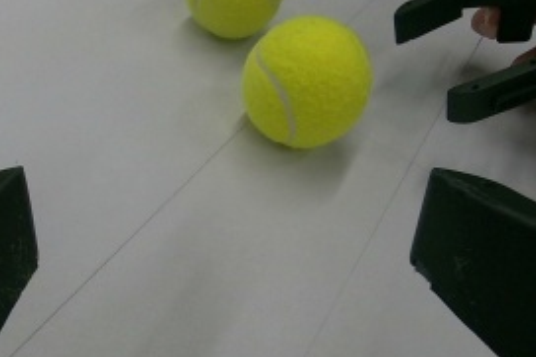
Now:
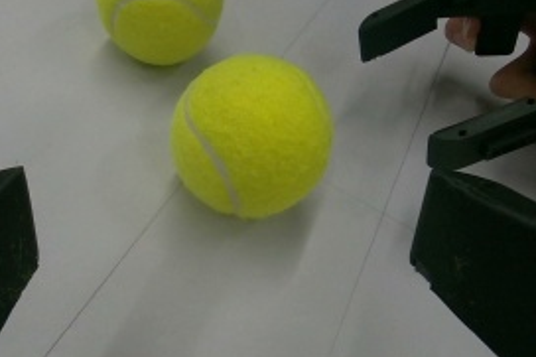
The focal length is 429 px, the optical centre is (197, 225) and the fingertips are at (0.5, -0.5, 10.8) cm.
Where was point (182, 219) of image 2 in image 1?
[244, 150]
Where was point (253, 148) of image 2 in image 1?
[309, 79]
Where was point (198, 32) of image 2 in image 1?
[264, 9]
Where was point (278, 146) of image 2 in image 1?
[329, 79]
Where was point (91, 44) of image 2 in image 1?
[173, 23]
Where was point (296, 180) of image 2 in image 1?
[341, 109]
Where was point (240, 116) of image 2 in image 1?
[301, 55]
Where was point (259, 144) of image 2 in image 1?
[314, 76]
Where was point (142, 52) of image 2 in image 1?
[218, 24]
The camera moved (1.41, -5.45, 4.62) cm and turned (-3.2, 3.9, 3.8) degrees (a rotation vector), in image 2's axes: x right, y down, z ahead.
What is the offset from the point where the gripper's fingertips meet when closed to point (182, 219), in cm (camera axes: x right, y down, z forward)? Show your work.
Same point in image 1: (244, 150)
Lens distortion: small
Corrected for the turn = (244, 150) rotated by (3.2, -3.9, -3.8) degrees = (209, 123)
Disparity in y = 123 - 219 = -96 px
Pixels from centre = 123 - 225 = -102 px
Depth = (focal length * move down - pixels from centre * move ahead) / disparity = (429 * (-5.45) - (-102) * 4.62) / (-96) = (-2338.05 - (-471.24)) / (-96) = -1866.81 / (-96) = 19.4 cm
Right of the camera = (x - centre x) * depth / focal length = (182 - 197) * 19.4 / 429 = -0.7 cm
Down from the camera = (y - centre y) * depth / focal length = (219 - 225) * 19.4 / 429 = -0.3 cm
Offset = (right, down, depth) - fingertips = (-0.7, -0.3, 19.4) - (0.5, -0.5, 10.8) = (-1.2, 0.2, 8.6) cm
Would closing now pinch that exact spot? no
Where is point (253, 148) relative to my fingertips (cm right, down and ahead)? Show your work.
Same point in image 1: (309, 79)
Lens distortion: small
Corrected for the turn = (309, 79) rotated by (3.2, -3.9, -3.8) degrees = (270, 48)
Disparity in y = 48 - 148 = -100 px
Pixels from centre = 48 - 225 = -177 px
Depth = (focal length * move down - pixels from centre * move ahead) / disparity = (429 * (-5.45) - (-177) * 4.62) / (-100) = (-2338.05 - (-817.74)) / (-100) = -1520.31 / (-100) = 15.2 cm
Right of the camera = (x - centre x) * depth / focal length = (253 - 197) * 15.2 / 429 = 2.0 cm
Down from the camera = (y - centre y) * depth / focal length = (148 - 225) * 15.2 / 429 = -2.7 cm
Offset = (right, down, depth) - fingertips = (2.0, -2.7, 15.2) - (0.5, -0.5, 10.8) = (1.5, -2.2, 4.4) cm
Would closing now pinch that exact spot? no
